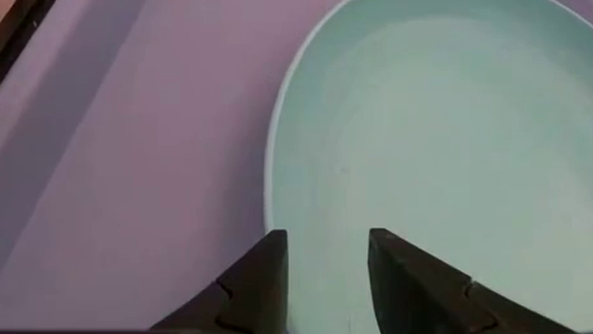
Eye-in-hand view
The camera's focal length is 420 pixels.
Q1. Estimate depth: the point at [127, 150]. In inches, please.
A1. I'd estimate 6.0 inches.

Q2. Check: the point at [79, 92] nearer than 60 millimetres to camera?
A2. No

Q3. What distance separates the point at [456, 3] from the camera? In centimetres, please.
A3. It's roughly 20.6 centimetres from the lens.

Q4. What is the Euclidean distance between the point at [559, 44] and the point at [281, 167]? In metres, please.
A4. Estimated: 0.179 metres.

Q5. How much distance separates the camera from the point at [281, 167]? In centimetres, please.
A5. About 15.1 centimetres from the camera.

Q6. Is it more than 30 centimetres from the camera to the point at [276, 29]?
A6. No

